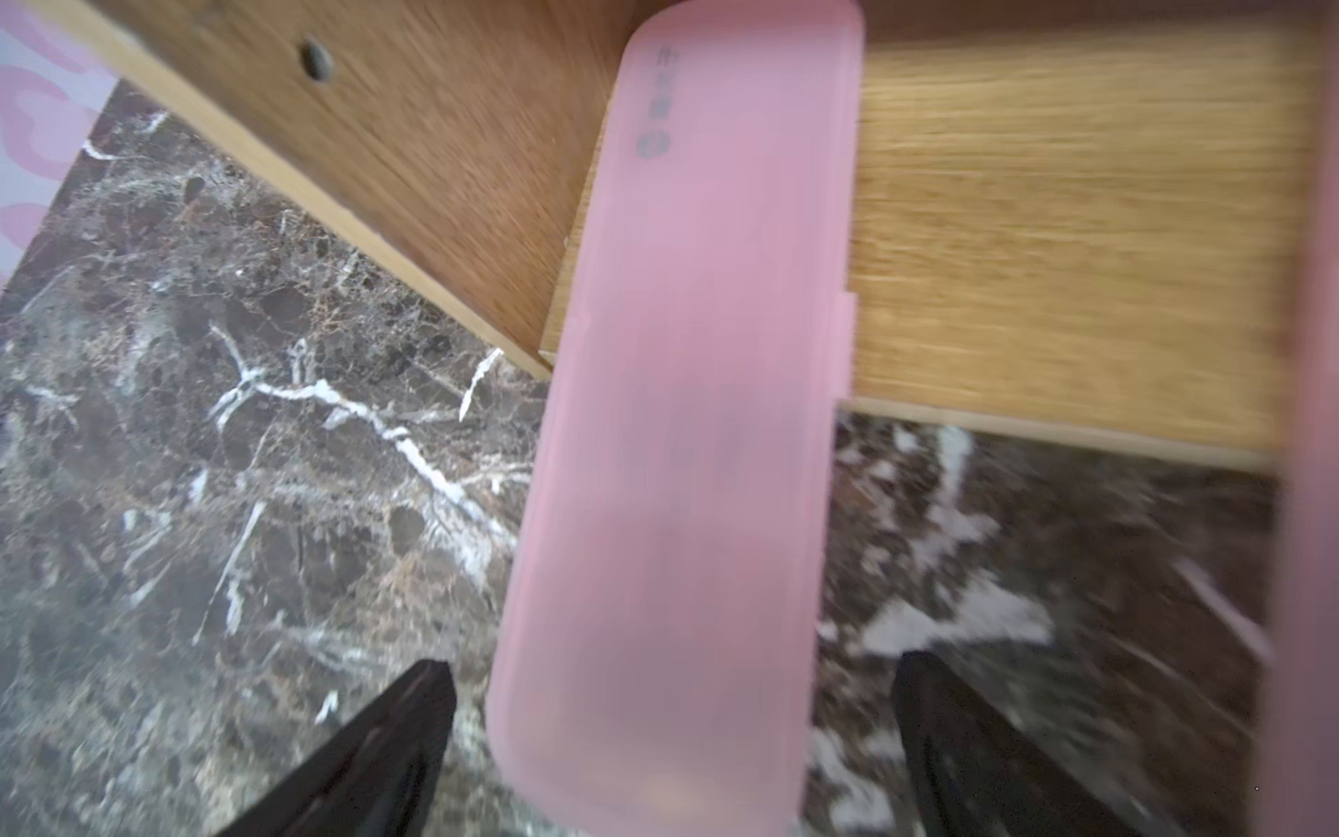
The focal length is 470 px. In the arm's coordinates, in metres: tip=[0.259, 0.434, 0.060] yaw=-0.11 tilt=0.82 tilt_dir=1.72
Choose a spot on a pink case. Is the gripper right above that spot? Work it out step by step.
Pink case: at (648, 695)
Going straight down, the gripper lands at: (677, 680)
Error right in the picture: about -0.007 m
Error up in the picture: about -0.004 m
Picture right, in the arm's axes = (cos(yaw), sin(yaw)) = (cos(-0.11), sin(-0.11)) = (0.994, -0.110)
Picture up, in the arm's axes = (-sin(yaw), cos(yaw)) = (0.110, 0.994)
Move = error right * picture right + error up * picture up = -0.007 * (0.994, -0.110) + (-0.004) * (0.110, 0.994) = (-0.007, -0.003) m
Goal = tip + move = (0.259, 0.434) + (-0.007, -0.003) = (0.252, 0.431) m
Distance to move = sqrt((-0.007)^2 + (-0.003)^2) = 0.008 m
Lined up (within 0.02 m)? 0.008 < 0.02, so yes
